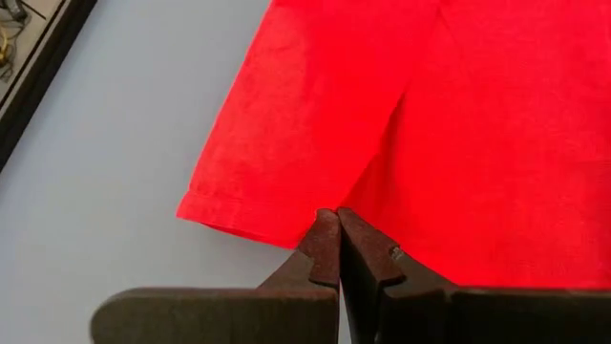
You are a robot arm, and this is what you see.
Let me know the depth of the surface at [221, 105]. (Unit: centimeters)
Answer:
24 centimeters or so.
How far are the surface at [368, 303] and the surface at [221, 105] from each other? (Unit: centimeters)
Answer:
It's about 20 centimeters.
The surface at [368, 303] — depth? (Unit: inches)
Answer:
I'd say 3 inches.
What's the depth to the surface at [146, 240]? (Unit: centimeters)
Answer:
21 centimeters from the camera.
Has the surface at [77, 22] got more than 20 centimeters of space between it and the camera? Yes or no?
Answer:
yes
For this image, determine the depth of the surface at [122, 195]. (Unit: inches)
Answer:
Depth: 9 inches.
